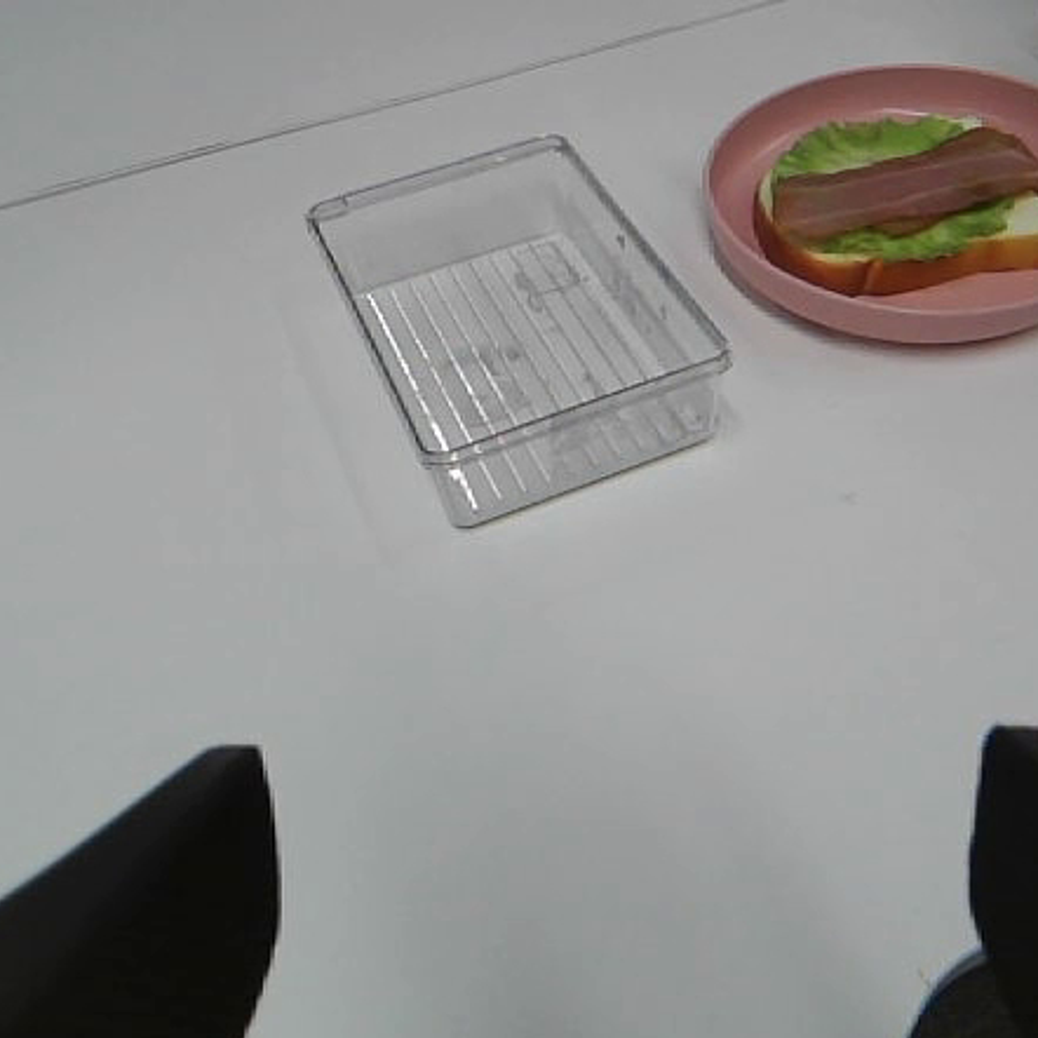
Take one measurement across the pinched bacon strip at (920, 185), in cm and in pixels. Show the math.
Physical span ≈ 12.9 cm
Endpoints: (778, 223), (1032, 156)
Span in the image = √((1032 - 778)² + (223 - 156)²) = 263 px
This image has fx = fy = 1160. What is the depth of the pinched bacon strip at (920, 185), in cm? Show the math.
Distance = focal length × physical span / span in the image = 1160 × 12.9 / 263 = 56.9 cm
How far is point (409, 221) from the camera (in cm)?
57.2
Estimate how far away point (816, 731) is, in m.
0.405
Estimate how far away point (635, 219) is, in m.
0.612
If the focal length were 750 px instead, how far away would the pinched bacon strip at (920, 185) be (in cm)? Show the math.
Distance = focal length × physical span / span in the image = 750 × 12.9 / 263 = 36.8 cm
